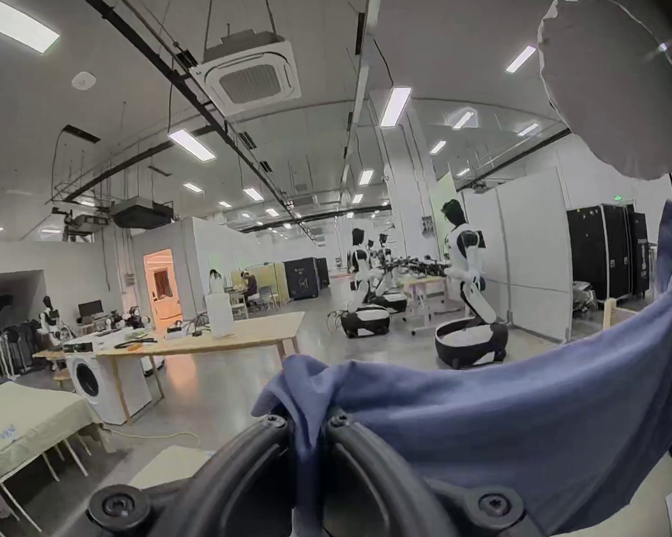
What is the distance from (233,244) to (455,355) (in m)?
7.465

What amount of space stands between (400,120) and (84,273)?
928.7 cm

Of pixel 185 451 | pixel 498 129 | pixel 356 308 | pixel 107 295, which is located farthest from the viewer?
pixel 498 129

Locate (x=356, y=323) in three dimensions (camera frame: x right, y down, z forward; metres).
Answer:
(0.302, 0.763, 3.499)

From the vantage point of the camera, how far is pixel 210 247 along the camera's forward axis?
675.0 centimetres

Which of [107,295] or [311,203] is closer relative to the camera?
[107,295]

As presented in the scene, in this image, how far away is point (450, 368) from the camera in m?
2.164

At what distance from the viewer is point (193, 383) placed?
8.296 ft

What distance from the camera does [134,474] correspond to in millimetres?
879

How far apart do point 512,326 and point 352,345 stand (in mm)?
2187

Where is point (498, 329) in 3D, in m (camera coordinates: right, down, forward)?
(1.545, 0.525, 2.053)

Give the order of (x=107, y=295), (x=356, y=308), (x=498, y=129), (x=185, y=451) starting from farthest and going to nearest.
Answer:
(x=498, y=129)
(x=107, y=295)
(x=356, y=308)
(x=185, y=451)

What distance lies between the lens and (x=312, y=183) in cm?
839.1

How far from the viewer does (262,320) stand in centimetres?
200.9

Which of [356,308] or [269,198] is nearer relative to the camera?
[356,308]

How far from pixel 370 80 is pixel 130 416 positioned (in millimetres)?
7084

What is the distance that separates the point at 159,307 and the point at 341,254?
19.168ft

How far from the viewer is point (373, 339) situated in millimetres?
3487

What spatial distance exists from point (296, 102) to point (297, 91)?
3.205 metres

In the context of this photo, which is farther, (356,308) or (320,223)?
(320,223)

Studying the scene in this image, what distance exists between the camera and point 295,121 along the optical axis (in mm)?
6001

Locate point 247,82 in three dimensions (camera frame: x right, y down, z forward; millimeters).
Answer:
(-885, -2101, 2225)

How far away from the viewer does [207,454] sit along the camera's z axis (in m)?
0.734
